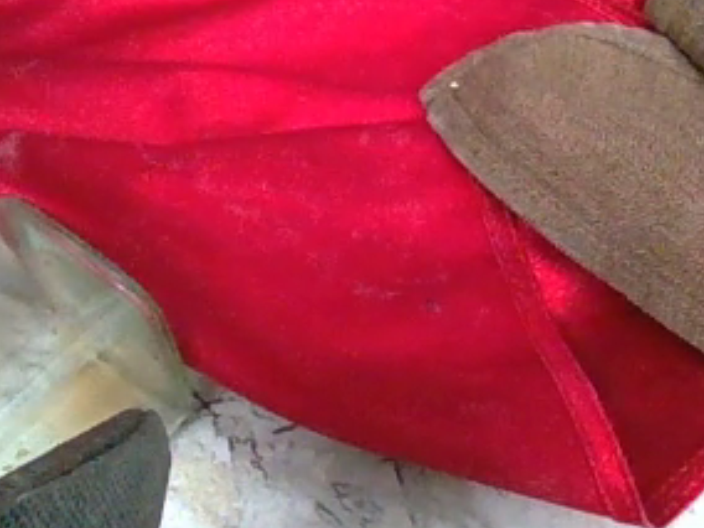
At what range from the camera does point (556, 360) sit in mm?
228

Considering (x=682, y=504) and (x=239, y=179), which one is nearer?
(x=682, y=504)

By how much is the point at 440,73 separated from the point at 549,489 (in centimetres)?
12.1

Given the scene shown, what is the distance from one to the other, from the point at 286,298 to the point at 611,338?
0.081 metres

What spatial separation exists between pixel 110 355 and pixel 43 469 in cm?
12.5

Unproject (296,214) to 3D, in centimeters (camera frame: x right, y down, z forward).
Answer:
(-1.4, -1.2, 25.4)

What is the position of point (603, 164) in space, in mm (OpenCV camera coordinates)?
(58, -23, 222)

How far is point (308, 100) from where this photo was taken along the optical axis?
0.934ft

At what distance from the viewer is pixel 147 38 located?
0.312 meters

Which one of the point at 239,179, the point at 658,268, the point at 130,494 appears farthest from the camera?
the point at 239,179

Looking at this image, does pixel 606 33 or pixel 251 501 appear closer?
pixel 251 501

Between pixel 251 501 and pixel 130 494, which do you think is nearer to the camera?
pixel 130 494

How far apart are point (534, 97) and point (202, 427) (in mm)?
116

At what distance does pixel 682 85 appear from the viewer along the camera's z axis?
26.6 centimetres

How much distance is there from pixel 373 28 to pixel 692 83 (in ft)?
0.334

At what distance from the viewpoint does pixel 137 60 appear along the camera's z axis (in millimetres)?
303

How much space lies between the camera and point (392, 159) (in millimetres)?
264

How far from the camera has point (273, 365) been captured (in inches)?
8.88

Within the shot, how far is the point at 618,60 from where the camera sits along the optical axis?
26.5 cm

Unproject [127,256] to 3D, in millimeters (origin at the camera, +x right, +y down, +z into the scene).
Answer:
(-50, -1, 225)

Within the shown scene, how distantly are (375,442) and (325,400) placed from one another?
1.5cm

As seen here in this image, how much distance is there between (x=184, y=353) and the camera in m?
0.226

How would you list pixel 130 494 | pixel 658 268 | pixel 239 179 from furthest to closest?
pixel 239 179 > pixel 658 268 > pixel 130 494
